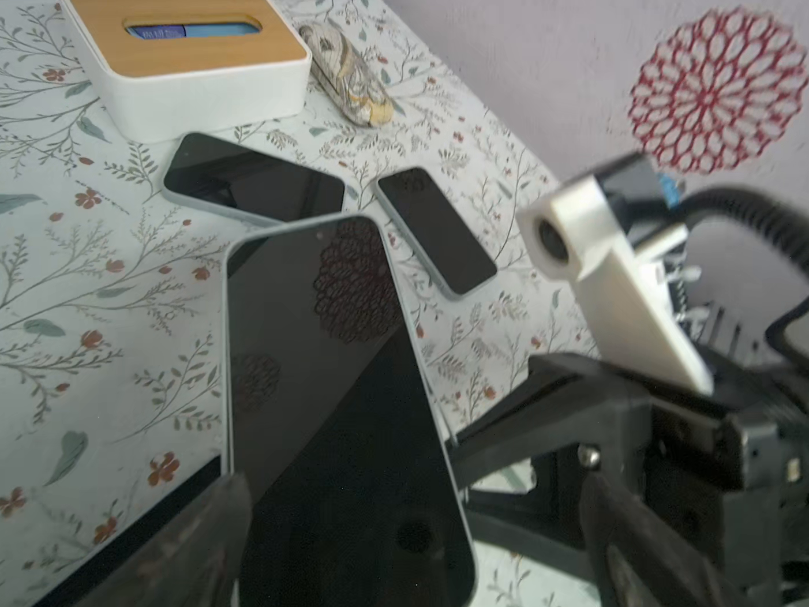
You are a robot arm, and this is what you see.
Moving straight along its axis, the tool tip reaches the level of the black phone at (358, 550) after 1.0 centimeters.
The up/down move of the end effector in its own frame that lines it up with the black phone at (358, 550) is 4.0 centimeters down.
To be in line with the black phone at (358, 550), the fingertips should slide 2.0 centimeters left.
